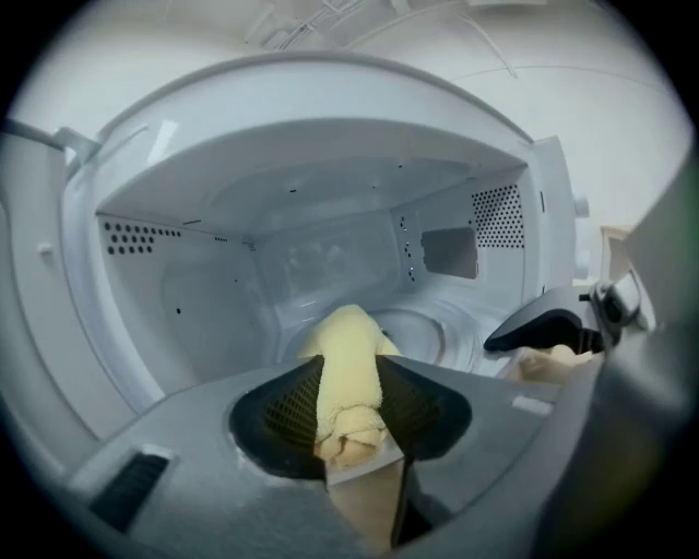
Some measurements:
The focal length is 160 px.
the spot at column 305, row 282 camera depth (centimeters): 30.0
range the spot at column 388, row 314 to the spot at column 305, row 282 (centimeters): 15.9
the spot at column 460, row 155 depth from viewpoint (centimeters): 8.8
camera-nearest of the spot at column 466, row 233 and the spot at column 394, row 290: spot at column 466, row 233
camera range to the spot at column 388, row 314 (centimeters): 25.6
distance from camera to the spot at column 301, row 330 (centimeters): 27.0
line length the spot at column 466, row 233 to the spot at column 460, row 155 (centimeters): 12.1
